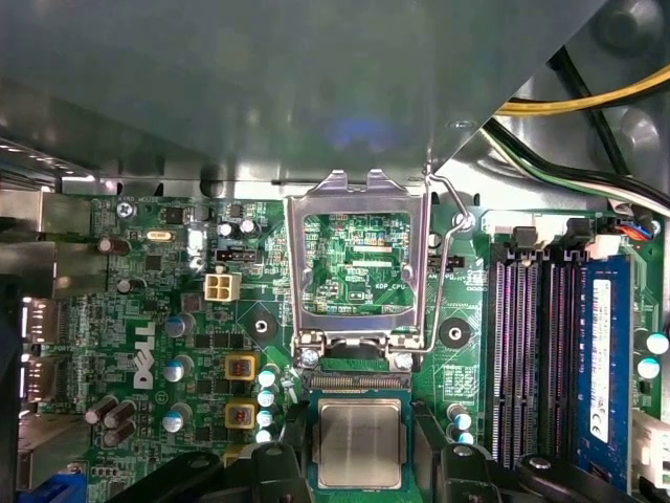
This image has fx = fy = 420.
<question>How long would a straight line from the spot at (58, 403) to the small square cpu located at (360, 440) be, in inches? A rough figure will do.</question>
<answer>5</answer>
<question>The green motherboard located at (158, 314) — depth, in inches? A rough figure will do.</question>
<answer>6</answer>
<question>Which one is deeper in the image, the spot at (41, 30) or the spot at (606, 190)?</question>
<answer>spot at (606, 190)</answer>
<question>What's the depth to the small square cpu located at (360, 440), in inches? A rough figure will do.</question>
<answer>6</answer>
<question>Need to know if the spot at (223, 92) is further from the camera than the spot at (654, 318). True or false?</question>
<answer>False</answer>
